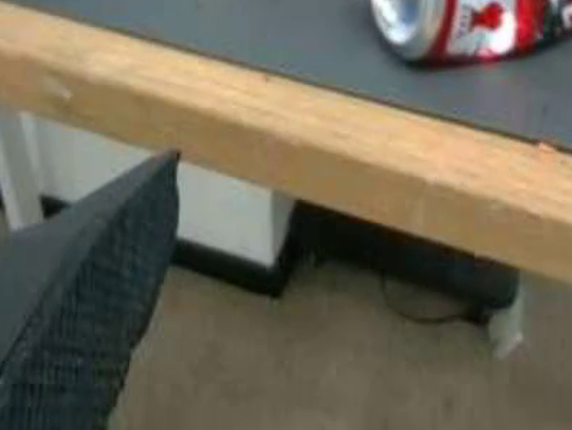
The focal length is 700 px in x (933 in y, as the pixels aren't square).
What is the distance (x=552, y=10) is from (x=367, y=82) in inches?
3.58

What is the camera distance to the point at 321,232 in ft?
4.399

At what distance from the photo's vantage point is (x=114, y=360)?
108 mm

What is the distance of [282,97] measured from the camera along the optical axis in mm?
287

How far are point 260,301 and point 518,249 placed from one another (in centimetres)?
107.3

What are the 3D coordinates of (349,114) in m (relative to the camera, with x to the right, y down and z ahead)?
(0.027, -0.030, 0.278)

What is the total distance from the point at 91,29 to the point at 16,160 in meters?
1.031

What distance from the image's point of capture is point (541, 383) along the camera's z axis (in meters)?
1.165

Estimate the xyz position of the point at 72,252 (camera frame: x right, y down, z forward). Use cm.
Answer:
(-2.8, 0.4, 10.1)

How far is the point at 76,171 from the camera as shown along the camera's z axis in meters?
1.347

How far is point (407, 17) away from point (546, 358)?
1027 mm

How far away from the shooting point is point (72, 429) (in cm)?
9.8

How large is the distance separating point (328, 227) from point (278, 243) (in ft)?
0.349

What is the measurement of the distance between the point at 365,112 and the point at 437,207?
4.6 centimetres

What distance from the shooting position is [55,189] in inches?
54.38

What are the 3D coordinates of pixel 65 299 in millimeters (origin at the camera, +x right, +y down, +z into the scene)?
(-27, 8, 96)

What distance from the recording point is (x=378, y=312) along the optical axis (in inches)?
50.44

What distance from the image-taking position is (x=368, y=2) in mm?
339
